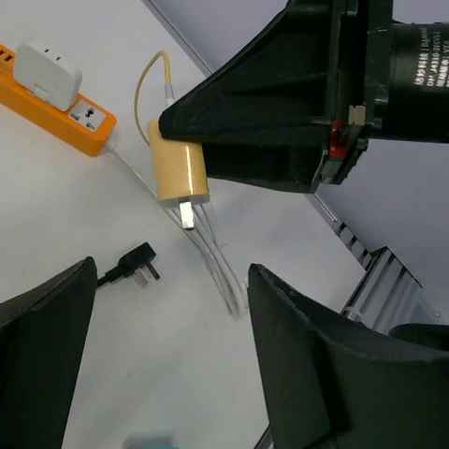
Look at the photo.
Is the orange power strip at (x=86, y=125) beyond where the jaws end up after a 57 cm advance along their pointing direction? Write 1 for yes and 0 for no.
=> 0
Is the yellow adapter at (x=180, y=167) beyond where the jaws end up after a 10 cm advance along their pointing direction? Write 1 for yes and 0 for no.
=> 0
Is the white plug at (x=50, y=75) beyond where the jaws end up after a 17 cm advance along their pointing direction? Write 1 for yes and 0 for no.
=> 1
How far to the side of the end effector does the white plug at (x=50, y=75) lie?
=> 132 mm to the left
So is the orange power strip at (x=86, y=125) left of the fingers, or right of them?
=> left
